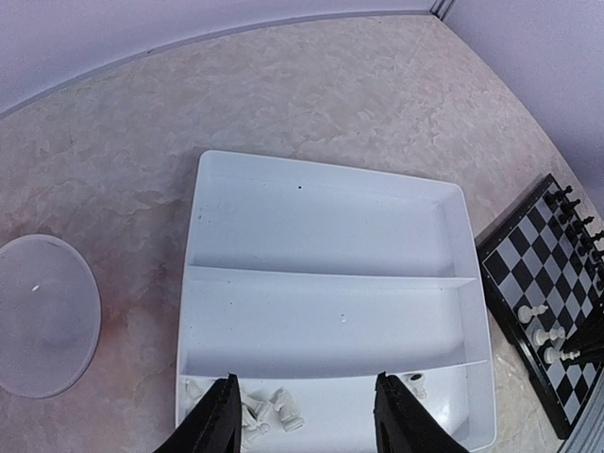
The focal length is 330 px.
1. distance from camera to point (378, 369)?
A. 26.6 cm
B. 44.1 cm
A. 26.6 cm
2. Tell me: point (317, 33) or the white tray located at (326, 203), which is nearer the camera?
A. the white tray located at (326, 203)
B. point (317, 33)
A. the white tray located at (326, 203)
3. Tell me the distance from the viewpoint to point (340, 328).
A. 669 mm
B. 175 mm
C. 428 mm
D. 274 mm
D. 274 mm
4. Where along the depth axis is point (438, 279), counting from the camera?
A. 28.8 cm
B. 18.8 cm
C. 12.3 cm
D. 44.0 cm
A. 28.8 cm
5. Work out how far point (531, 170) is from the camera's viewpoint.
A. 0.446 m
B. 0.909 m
A. 0.446 m
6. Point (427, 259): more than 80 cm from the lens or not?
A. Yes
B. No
B. No
